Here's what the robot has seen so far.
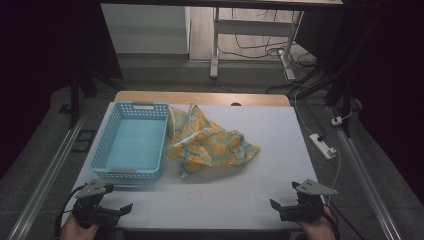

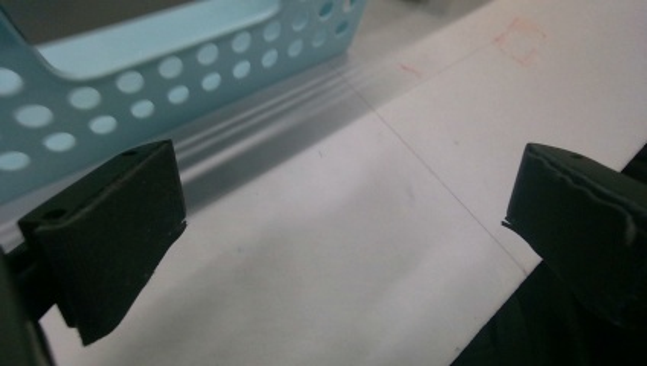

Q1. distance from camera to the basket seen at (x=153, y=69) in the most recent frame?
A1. 11.5 cm

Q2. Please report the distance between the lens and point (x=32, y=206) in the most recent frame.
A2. 12.4 cm

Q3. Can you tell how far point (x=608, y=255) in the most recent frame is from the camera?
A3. 6.1 cm

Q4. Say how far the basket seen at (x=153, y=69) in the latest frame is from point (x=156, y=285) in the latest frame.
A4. 7.8 cm

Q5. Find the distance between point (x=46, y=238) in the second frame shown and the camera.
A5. 5.0 cm

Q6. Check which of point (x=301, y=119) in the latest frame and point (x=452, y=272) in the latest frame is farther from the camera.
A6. Point (x=301, y=119) in the latest frame

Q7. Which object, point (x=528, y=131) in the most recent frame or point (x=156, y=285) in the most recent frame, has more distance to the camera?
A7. Point (x=528, y=131) in the most recent frame

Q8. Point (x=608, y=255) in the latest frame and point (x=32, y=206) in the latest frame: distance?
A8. 17.5 cm

